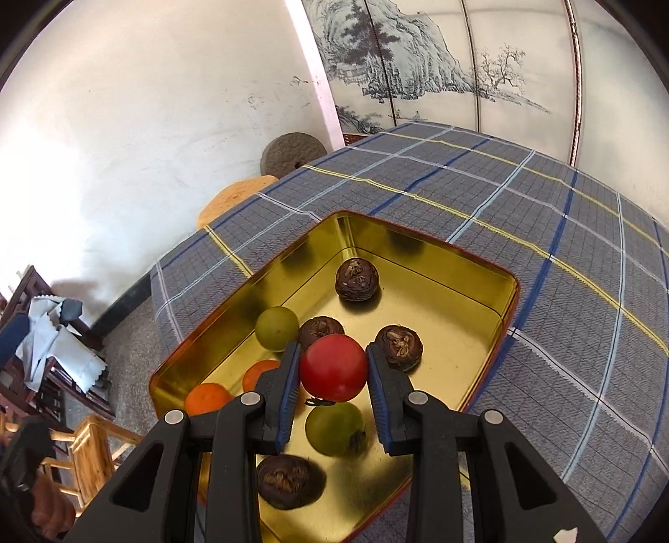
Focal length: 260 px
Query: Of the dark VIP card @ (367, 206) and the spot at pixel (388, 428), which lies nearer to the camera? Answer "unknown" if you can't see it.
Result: unknown
Query: Where along the depth axis is the red tomato, counting from the camera? Measure in centimeters. Answer "unknown" if you can't see it.
Result: 10cm
Query: distance from camera to the spot at pixel (271, 489)? Measure in centimeters.
Result: 11cm
